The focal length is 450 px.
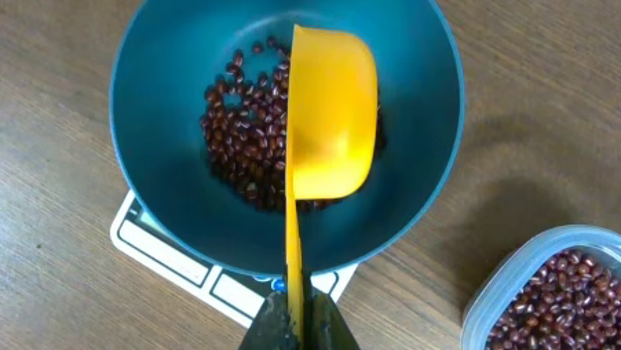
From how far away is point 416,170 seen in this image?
23.2 centimetres

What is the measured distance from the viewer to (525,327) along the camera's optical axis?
0.259 m

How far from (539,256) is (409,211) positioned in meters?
0.076

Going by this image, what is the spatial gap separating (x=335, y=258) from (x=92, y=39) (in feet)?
0.798

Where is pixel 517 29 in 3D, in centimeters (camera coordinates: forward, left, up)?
(30.8, -14.5, 10.2)

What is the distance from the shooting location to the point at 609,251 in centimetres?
23.2

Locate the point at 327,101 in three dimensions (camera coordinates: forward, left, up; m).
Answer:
(0.127, -0.005, 0.021)

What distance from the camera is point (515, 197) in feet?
1.001

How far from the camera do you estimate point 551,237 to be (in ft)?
0.766

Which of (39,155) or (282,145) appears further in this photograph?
(39,155)

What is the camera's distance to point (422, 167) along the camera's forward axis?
0.229 m

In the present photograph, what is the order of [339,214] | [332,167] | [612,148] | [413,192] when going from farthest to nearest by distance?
[612,148] → [339,214] → [413,192] → [332,167]

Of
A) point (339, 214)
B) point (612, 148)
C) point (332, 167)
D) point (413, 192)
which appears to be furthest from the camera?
point (612, 148)

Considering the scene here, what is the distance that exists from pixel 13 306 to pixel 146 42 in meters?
0.224

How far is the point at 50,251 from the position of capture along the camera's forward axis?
1.037 feet

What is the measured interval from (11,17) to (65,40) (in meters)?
0.046

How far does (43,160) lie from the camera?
0.318 m

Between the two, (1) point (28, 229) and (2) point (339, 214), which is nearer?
(2) point (339, 214)

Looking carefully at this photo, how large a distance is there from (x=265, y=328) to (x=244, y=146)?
0.654ft

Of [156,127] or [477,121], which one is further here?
[477,121]

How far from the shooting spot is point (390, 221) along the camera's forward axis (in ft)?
0.729

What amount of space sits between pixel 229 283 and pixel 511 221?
19.3 centimetres

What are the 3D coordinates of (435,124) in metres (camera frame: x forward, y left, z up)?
(0.225, -0.063, 0.026)
